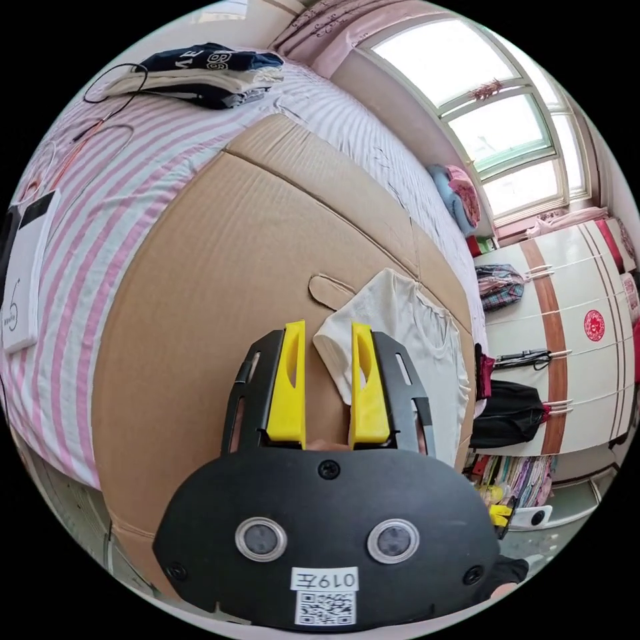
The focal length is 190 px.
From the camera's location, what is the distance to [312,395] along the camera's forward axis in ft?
0.87

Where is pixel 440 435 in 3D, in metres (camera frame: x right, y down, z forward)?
(0.409, 0.389, 0.506)

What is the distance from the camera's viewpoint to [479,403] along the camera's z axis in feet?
3.46

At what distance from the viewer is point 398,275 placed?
459 millimetres

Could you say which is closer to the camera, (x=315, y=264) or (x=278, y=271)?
(x=278, y=271)

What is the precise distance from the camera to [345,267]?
0.36 meters

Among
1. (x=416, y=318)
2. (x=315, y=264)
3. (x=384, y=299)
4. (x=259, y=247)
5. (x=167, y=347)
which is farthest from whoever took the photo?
(x=416, y=318)

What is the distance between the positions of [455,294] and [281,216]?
985 millimetres

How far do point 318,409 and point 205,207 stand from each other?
34.9cm

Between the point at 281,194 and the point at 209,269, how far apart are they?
0.669 ft

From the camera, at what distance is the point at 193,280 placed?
19.6 centimetres

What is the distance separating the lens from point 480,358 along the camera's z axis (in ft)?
3.47

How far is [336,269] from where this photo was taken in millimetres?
343

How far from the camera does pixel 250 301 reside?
9.34 inches

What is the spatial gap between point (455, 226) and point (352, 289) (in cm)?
213.0

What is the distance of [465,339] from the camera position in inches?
34.21

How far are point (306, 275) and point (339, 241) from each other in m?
0.12

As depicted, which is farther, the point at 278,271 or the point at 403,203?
the point at 403,203

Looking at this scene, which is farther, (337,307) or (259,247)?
(337,307)

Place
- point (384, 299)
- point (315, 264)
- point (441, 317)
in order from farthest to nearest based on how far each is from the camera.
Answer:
1. point (441, 317)
2. point (384, 299)
3. point (315, 264)

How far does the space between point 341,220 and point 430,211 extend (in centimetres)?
112.7

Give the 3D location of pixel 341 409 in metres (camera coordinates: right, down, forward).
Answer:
(0.030, 0.142, 0.291)

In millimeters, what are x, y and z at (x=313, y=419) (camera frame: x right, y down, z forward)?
(-14, 142, 257)
